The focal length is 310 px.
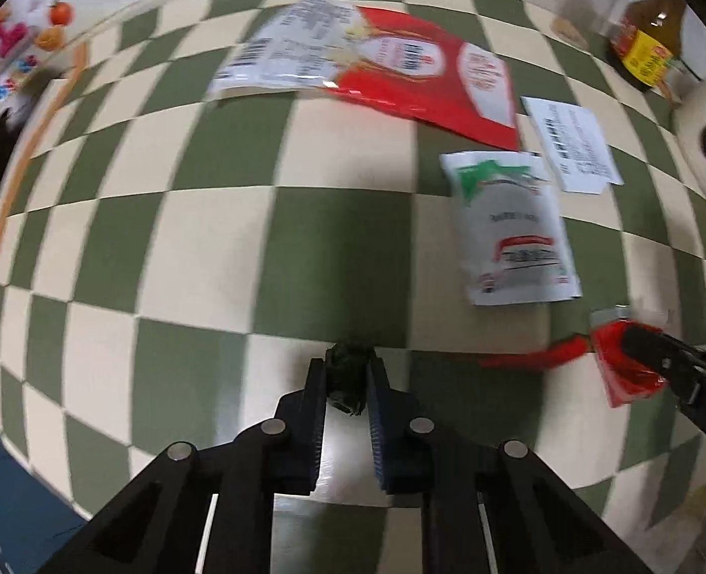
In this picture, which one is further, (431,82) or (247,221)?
(431,82)

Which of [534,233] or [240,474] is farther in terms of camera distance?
[534,233]

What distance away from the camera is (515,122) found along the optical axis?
0.605 ft

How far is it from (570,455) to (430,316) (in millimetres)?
131

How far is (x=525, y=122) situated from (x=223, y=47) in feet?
0.92

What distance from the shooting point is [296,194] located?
0.547 ft

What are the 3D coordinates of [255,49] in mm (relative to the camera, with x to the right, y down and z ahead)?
(-80, -198, 190)

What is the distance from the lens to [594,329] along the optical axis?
147 mm

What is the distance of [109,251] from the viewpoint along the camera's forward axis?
15.8 centimetres

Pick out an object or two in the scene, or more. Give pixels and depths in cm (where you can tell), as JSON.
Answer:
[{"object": "large red-and-white packet", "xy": [391, 72], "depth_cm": 19.2}, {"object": "small dark crumpled scrap", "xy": [348, 384], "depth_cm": 11.5}, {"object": "sauce bottle", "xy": [649, 46]}, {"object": "green-and-cream checked tablecloth", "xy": [201, 253], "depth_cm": 15.8}, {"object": "white sachet", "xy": [509, 234], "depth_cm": 15.9}, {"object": "white paper slip", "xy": [574, 144], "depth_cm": 17.9}]

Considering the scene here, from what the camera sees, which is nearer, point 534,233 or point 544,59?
point 534,233

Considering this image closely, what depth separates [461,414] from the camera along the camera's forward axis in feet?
0.46

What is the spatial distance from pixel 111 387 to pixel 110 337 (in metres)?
0.03

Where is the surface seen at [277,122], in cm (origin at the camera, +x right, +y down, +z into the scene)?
(-5.0, -11.1, 18.0)

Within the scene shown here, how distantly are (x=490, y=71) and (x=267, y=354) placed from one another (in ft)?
0.92

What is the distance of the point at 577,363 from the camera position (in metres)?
0.14

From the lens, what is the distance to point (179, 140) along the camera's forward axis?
17.9cm

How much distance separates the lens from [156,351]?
144 mm
